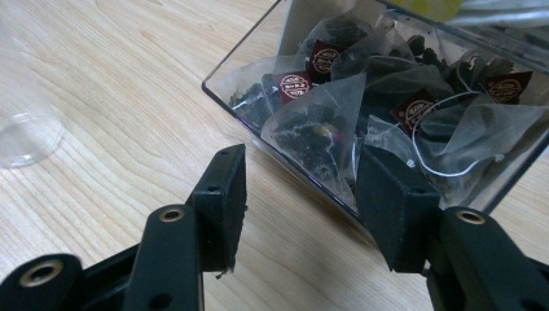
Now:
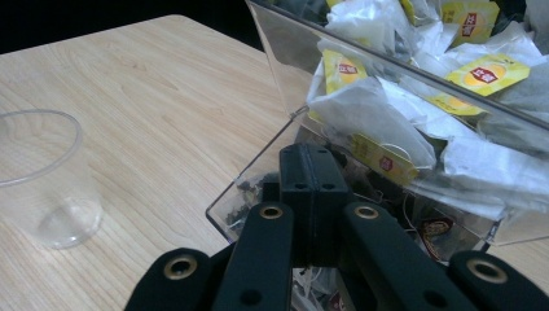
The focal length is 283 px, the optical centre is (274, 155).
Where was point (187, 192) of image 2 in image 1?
[165, 110]
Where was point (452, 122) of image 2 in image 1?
out of view
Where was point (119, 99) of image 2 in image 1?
[92, 14]
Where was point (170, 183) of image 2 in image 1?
[145, 101]
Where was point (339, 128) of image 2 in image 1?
out of view
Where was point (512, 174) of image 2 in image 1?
out of view
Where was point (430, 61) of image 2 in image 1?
out of view
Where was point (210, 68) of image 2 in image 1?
out of view
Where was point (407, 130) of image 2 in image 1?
out of view
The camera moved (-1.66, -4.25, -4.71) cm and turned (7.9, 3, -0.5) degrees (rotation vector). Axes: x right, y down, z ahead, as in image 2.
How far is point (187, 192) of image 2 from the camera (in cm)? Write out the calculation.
Same point in image 1: (165, 110)
Lens distortion: small
Corrected for the turn = (165, 110) rotated by (-7.9, -3, 0.5) degrees = (149, 148)
Parallax in y = 148 - 192 = -44 px
Pixels from centre = 148 - 155 = -7 px
Depth = (focal length * move down - pixels from centre * move ahead) / parallax = (283 * (-4.25) - (-7) * (-4.71)) / (-44) = (-1202.75 - 32.97) / (-44) = -1235.72 / (-44) = 28.1 cm
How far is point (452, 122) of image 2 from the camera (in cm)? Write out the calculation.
Same point in image 1: out of view, so can't triangulate
Depth ~ 11.1 cm
